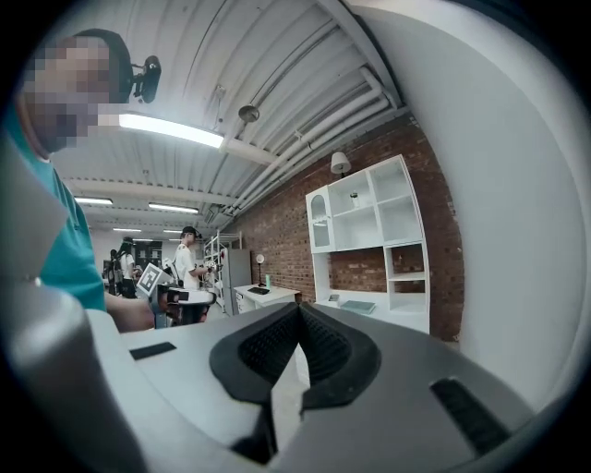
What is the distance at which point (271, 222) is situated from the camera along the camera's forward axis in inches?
104.41

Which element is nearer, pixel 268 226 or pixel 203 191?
pixel 268 226

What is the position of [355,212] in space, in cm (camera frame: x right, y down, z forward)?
(51.5, -21.0, 117.3)

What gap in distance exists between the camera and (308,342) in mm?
90

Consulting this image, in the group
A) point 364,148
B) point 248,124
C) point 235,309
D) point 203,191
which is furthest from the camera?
point 203,191

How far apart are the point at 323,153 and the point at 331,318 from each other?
205.7cm

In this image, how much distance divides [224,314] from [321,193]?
3384mm

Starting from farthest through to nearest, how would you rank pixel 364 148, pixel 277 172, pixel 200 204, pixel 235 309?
pixel 200 204, pixel 235 309, pixel 277 172, pixel 364 148

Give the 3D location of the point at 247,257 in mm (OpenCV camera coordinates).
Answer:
(-1146, 498, 3106)

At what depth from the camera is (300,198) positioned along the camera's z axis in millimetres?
2077

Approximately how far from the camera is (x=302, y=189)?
2.059 metres

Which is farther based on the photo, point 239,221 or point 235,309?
point 239,221

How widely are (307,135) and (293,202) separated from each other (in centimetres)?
104.0

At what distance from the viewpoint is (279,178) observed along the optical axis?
2228mm

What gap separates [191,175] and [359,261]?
10.865ft

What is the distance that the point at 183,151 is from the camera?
1682 mm

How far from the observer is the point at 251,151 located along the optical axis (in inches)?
71.95

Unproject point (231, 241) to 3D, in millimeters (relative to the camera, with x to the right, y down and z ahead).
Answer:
(-2140, 189, 4265)

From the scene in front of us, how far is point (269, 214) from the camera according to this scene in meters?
2.710

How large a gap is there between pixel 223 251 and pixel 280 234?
61.50 inches

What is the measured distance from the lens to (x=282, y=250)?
2356 millimetres

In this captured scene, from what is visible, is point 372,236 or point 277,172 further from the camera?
point 277,172

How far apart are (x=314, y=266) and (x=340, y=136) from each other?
59.58 inches
